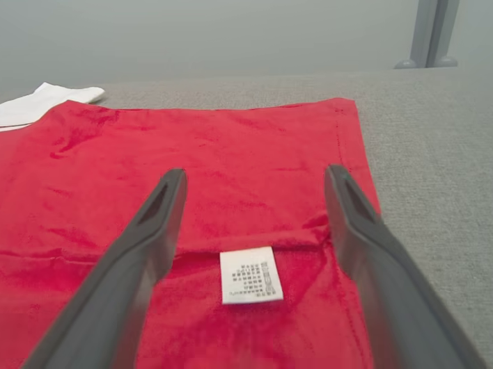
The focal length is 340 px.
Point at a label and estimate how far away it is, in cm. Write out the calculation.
Position in the image: (251, 276)
Edge pixels: (221, 279), (277, 273)
Apparent span = √((277 − 221)² + (279 − 273)²) = 56 px
True span ≈ 2.7 cm
Depth = focal length × true span / apparent span = 340 × 2.7 / 56 = 16.4 cm
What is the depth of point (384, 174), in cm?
22.4
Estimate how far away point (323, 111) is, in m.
0.282
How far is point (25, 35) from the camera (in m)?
0.733
